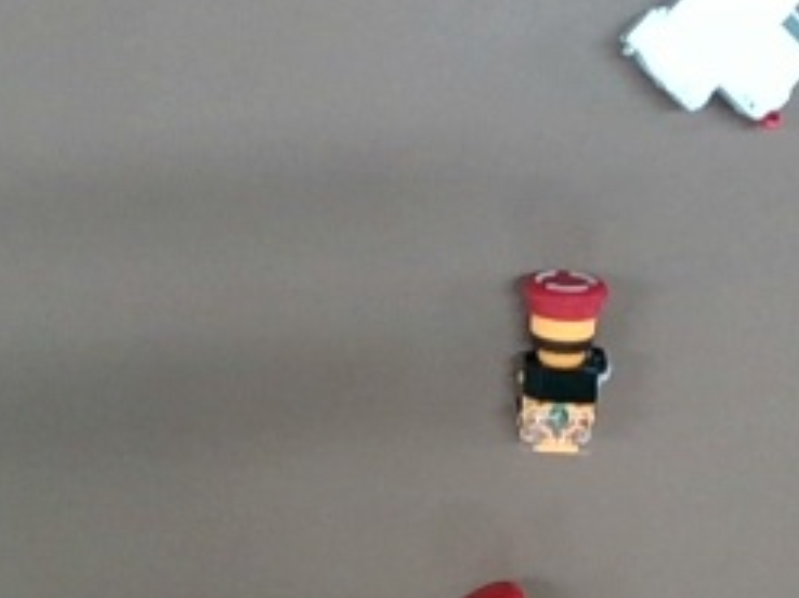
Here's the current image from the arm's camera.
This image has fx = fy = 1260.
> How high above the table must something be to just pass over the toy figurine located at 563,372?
30 millimetres.
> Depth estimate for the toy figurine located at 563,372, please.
558 millimetres.
